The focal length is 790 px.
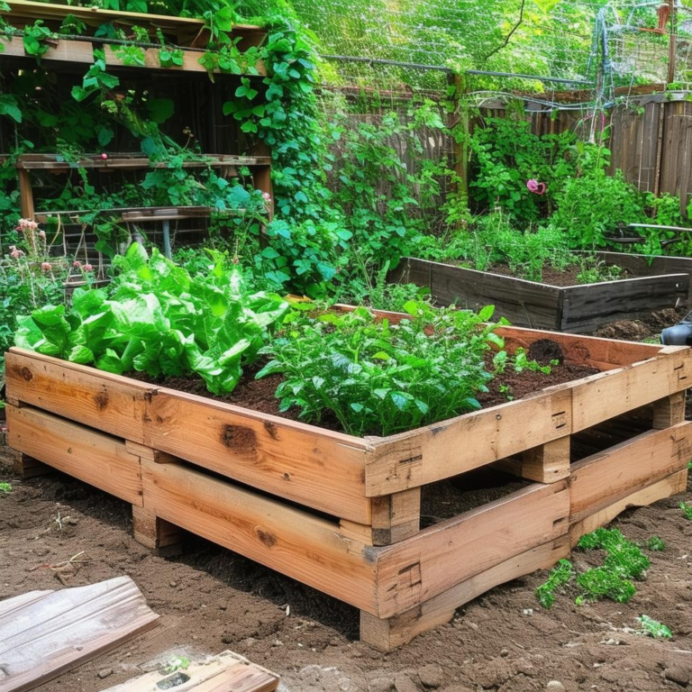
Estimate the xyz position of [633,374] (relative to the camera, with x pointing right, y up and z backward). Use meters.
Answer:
(1.10, -0.11, -3.02)

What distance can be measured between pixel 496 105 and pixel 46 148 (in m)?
5.30

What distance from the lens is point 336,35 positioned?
30.2 ft

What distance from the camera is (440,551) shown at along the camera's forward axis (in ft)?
7.71

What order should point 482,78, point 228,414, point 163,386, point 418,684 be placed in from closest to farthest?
point 418,684 < point 228,414 < point 163,386 < point 482,78

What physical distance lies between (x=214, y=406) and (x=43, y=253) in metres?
3.05

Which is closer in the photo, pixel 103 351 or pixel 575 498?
pixel 575 498

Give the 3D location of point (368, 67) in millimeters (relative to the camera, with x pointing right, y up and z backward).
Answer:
(252, 3063, -8672)

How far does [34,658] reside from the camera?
2113mm

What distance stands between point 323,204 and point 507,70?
6754mm

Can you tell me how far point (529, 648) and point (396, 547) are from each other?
1.67 feet

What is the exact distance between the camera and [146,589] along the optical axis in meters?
2.67

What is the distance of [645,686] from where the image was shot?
2.08m

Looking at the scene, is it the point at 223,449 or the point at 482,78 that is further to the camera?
the point at 482,78

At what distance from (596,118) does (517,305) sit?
393 centimetres

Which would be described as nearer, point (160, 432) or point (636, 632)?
point (636, 632)

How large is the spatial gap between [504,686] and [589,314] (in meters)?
4.18

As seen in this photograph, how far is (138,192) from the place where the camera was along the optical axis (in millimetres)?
6090

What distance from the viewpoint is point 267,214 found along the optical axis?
6.31 meters

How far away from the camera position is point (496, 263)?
7.09m

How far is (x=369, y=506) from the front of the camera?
219cm

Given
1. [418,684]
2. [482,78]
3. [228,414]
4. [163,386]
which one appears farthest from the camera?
[482,78]

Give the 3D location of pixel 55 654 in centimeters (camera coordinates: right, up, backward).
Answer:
(-79, -84, -214)
